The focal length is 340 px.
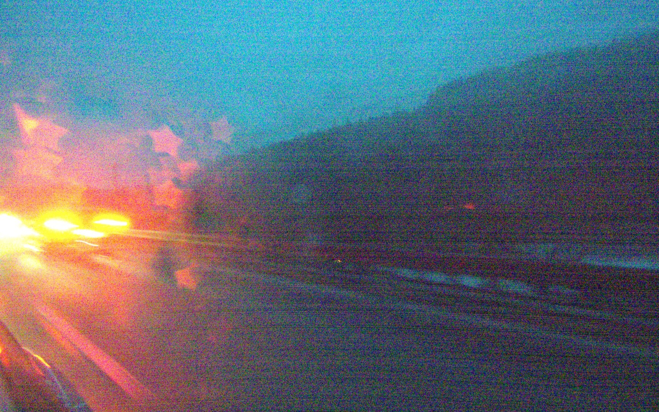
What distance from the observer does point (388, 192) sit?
59533 mm

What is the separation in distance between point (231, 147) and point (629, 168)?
10087 centimetres

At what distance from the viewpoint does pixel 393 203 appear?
53.9m

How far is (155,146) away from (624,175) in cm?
9991

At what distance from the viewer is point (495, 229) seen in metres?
20.0

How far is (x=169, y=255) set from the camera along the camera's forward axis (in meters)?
11.2

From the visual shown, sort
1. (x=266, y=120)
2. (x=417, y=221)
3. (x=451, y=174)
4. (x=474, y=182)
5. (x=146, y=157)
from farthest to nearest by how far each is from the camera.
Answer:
(x=451, y=174), (x=474, y=182), (x=417, y=221), (x=146, y=157), (x=266, y=120)

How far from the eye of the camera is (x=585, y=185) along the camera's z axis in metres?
76.8

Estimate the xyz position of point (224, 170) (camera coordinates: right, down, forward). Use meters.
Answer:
(-0.75, -0.26, 2.58)

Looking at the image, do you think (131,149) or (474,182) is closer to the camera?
(131,149)

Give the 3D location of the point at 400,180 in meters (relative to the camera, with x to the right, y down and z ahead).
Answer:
(11.99, -3.75, 54.36)

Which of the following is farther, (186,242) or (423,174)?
(423,174)

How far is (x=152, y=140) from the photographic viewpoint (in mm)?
3282

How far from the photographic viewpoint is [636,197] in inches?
2822

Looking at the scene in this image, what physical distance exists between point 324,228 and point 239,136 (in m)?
24.9

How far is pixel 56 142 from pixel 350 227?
24.2 meters

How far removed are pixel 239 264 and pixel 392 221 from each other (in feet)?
35.3

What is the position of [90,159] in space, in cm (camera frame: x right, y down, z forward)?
(-244, -46, 357)

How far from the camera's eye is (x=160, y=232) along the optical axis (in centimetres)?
1189

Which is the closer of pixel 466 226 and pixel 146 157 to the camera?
pixel 146 157

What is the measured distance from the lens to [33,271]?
8352 millimetres

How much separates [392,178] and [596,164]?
52389 mm

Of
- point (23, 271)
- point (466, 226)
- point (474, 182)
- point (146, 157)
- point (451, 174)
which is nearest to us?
point (146, 157)
